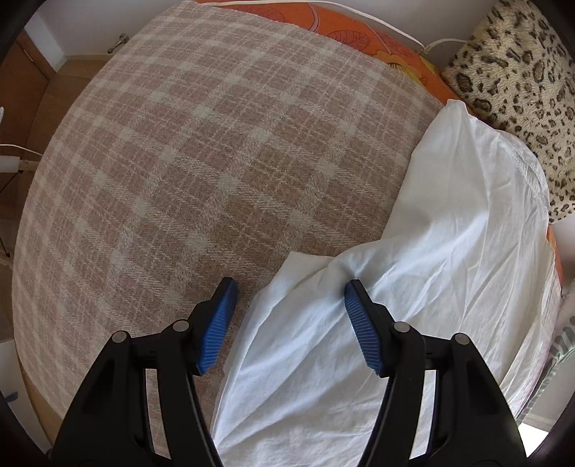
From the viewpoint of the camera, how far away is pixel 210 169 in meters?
0.127

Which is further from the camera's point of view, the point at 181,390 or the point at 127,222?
the point at 127,222

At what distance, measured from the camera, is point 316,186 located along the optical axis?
134 mm

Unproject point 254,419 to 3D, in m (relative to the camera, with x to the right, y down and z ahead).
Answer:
(-0.023, 0.127, 0.108)

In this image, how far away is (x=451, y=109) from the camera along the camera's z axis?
6.40 inches

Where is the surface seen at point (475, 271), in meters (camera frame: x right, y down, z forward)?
(0.158, 0.035, 0.137)

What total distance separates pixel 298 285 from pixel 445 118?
21.1 centimetres

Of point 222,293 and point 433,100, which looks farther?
point 433,100

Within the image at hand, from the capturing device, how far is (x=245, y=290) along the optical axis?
0.405 ft

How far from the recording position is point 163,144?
0.125 meters

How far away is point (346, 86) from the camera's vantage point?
5.87 inches

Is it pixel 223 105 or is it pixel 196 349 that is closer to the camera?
pixel 196 349

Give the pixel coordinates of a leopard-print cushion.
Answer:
(518, 83)

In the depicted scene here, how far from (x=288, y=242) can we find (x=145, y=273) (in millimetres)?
91

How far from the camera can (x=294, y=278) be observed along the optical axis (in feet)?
0.401

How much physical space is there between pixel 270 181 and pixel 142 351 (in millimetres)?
112

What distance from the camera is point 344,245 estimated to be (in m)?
0.133

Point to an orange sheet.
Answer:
[359,32]

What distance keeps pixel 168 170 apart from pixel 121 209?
0.043m
